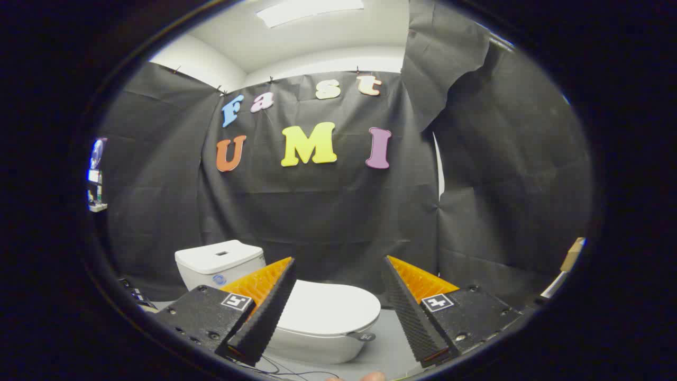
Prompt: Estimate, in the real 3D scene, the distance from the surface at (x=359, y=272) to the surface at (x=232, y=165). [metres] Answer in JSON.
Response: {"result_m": 1.099}

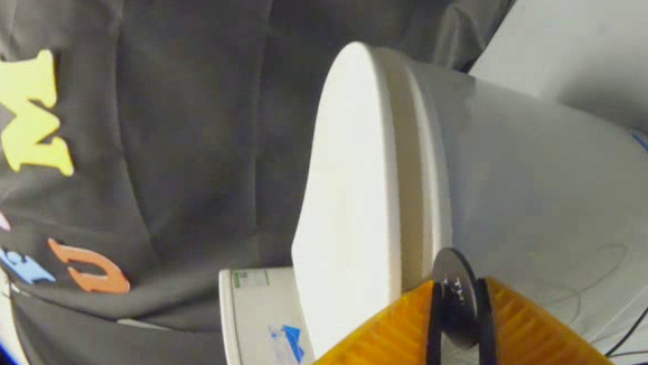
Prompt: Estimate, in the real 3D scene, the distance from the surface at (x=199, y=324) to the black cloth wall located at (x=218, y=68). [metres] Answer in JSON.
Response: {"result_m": 1.064}

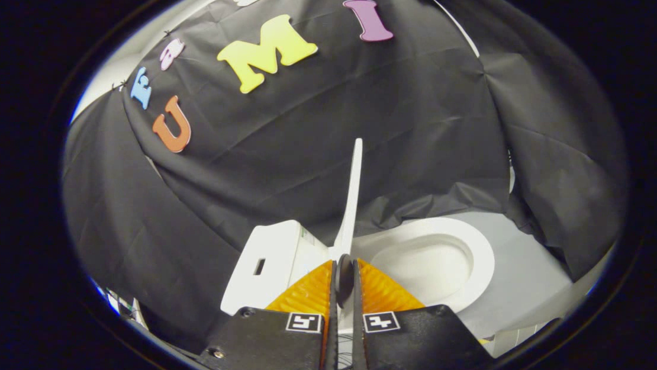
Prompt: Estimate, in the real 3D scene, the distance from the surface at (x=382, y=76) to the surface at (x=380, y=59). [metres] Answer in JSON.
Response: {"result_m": 0.074}

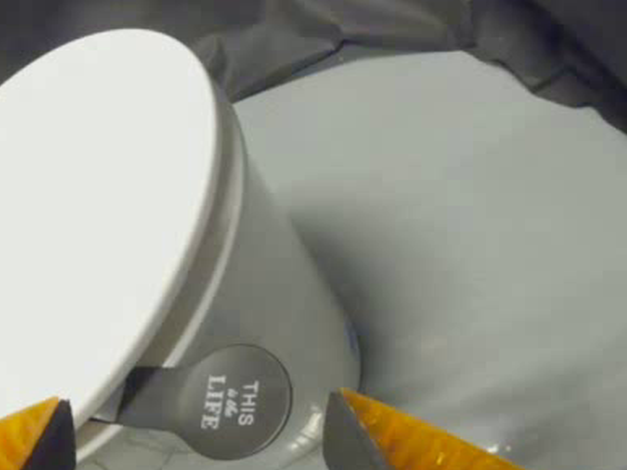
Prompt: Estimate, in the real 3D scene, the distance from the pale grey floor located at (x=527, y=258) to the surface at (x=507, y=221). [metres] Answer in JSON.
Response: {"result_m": 0.054}

